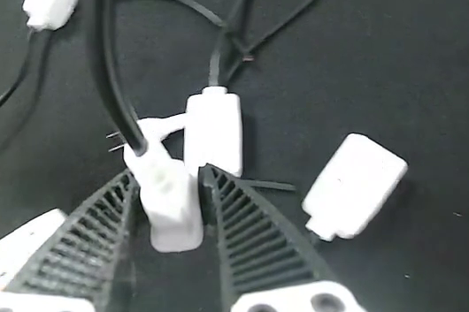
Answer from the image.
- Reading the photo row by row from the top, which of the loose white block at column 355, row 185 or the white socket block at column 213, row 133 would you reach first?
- The white socket block
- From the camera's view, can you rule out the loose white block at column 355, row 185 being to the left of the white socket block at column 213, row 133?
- Yes
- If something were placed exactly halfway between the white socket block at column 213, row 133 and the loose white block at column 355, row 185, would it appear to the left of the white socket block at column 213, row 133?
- No
